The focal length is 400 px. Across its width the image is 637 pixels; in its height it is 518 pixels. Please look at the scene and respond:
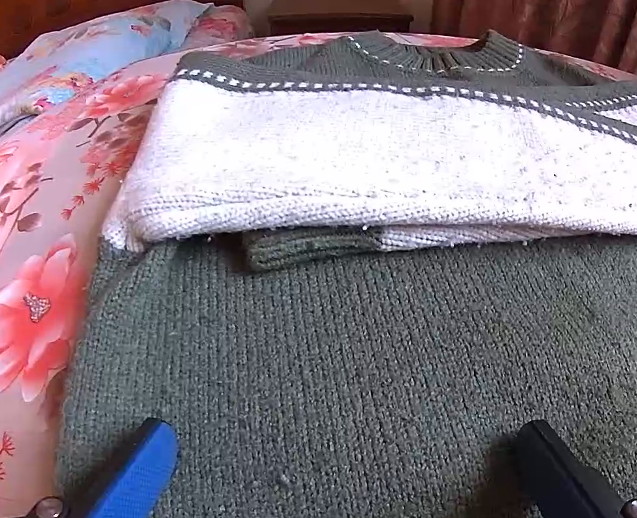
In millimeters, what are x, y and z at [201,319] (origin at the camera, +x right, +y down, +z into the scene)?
(-39, 20, 130)

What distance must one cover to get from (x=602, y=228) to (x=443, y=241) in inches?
2.96

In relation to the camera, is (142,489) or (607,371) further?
(607,371)

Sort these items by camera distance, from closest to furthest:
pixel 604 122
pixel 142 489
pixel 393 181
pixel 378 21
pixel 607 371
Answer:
pixel 142 489, pixel 607 371, pixel 393 181, pixel 604 122, pixel 378 21

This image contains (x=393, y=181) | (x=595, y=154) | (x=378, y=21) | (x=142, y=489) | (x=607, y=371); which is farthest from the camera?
(x=378, y=21)

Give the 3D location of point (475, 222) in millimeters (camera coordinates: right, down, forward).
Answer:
(58, -15, 142)

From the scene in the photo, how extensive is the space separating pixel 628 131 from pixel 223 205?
0.247 metres

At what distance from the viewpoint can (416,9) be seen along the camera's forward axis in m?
1.402

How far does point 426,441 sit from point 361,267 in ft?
0.214

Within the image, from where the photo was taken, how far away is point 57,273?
16.4 cm

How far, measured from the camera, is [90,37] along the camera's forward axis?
0.721 metres

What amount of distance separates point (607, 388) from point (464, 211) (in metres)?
0.083

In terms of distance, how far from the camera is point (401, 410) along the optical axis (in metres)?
0.108

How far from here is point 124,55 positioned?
2.412 ft

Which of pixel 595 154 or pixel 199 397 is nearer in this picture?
pixel 199 397

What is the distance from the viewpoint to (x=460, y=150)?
0.553 feet

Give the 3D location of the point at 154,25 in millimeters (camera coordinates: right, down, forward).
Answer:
(-434, -618, 863)

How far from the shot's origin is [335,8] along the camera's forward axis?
119.5cm

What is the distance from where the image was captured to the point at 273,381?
0.115 m

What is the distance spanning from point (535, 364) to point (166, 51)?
43.97 inches

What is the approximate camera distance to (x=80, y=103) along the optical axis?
0.292 meters

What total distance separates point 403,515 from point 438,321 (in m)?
0.063

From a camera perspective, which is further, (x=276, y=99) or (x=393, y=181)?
(x=276, y=99)
